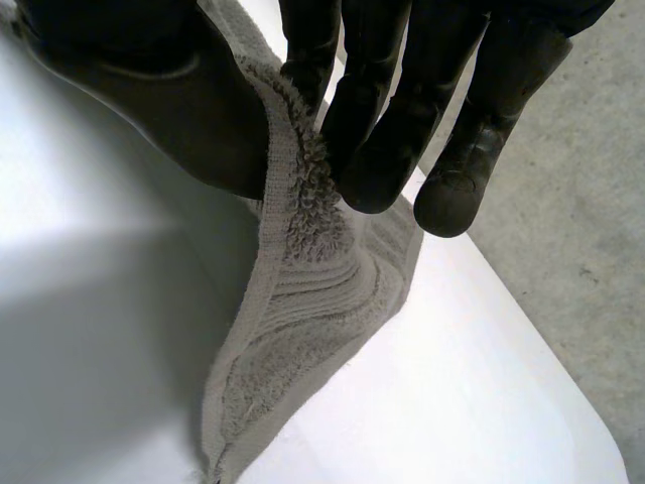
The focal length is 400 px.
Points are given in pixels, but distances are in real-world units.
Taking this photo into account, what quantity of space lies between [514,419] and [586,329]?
1.076 ft

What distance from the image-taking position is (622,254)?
1.832 feet

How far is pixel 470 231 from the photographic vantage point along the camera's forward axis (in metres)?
0.66

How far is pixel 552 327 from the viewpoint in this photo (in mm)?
617

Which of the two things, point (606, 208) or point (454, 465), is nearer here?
point (454, 465)

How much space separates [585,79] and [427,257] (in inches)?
14.23

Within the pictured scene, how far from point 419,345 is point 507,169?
41.7 cm

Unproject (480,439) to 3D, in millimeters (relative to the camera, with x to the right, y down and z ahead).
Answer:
(120, 149, 294)

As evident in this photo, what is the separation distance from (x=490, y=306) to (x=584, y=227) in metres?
0.20

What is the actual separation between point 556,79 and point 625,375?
44.4 cm

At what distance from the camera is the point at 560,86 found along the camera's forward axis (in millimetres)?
567

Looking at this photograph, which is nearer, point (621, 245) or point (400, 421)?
point (400, 421)

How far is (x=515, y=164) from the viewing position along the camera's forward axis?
2.002 ft

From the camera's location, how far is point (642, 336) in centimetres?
56.0

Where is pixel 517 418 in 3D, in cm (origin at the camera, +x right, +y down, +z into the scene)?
(18.4, 16.7, 36.5)

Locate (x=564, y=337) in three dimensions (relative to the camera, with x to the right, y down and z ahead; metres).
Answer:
(0.381, 0.153, 0.610)

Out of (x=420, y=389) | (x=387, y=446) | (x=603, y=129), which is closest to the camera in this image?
(x=387, y=446)

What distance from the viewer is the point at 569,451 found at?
1.358ft

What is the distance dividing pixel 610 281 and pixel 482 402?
1.246ft

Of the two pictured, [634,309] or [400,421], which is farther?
[634,309]

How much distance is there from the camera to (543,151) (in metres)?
0.59

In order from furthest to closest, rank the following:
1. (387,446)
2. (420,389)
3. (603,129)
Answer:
(603,129), (420,389), (387,446)

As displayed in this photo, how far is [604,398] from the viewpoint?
59.5 cm
